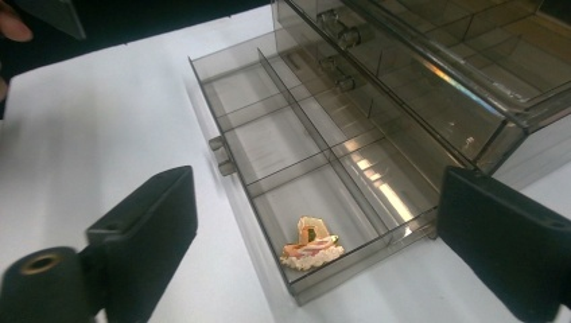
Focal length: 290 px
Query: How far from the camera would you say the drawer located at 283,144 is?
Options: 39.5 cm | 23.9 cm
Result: 23.9 cm
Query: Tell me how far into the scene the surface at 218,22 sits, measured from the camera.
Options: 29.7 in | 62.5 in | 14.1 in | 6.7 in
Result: 14.1 in
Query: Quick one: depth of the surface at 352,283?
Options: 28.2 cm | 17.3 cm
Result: 17.3 cm
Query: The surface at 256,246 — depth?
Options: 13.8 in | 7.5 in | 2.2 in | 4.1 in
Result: 7.5 in
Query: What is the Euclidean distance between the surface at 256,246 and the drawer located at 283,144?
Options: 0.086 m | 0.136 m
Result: 0.086 m
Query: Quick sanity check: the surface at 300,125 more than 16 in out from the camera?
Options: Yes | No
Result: No
